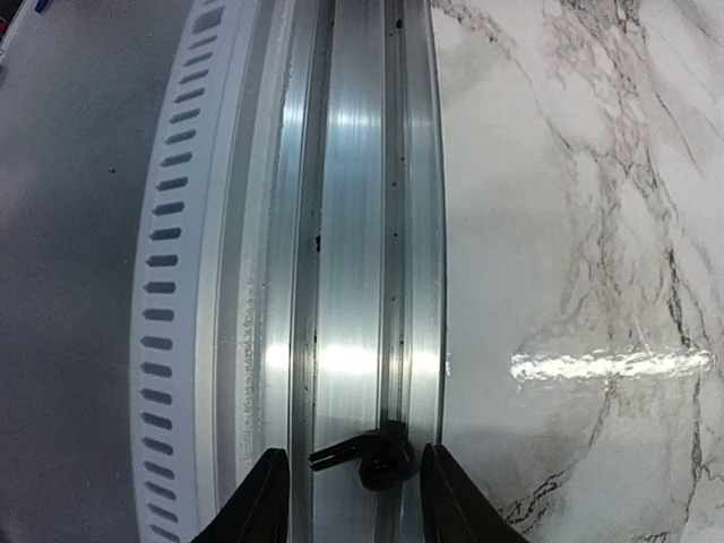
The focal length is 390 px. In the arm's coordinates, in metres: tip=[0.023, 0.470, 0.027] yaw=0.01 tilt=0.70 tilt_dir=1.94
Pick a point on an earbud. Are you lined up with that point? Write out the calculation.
Earbud: pixel (368, 458)
Going straight down, the gripper lands at: (368, 454)
Error right in the picture: about 0.000 m
Error up in the picture: about -0.001 m
Picture right, in the arm's axes = (cos(yaw), sin(yaw)) = (cos(0.01), sin(0.01)) = (1.000, 0.010)
Picture up, in the arm's axes = (-sin(yaw), cos(yaw)) = (-0.010, 1.000)
Move = error right * picture right + error up * picture up = 0.000 * (1.000, 0.010) + (-0.001) * (-0.010, 1.000) = (0.000, -0.001) m
Goal = tip + move = (0.023, 0.470) + (0.000, -0.001) = (0.023, 0.469) m
Distance to move = sqrt(0.000^2 + (-0.001)^2) = 0.001 m
Lined up (within 0.02 m)? 0.001 < 0.02, so yes
